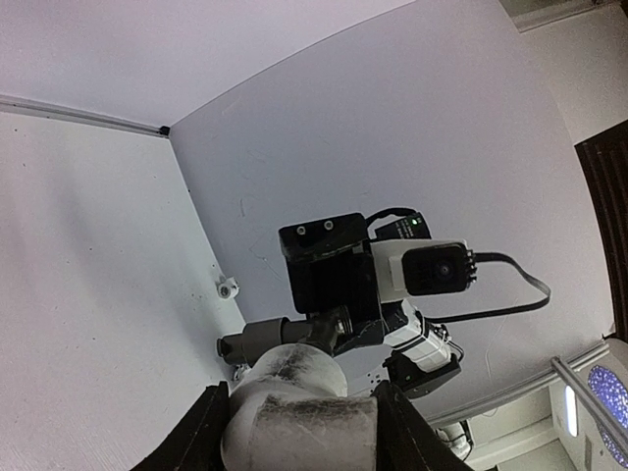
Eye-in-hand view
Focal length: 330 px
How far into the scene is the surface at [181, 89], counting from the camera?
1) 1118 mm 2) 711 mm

2

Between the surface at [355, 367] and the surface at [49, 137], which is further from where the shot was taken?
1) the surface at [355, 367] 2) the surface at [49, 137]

1

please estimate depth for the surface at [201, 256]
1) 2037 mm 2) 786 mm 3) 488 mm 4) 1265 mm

2

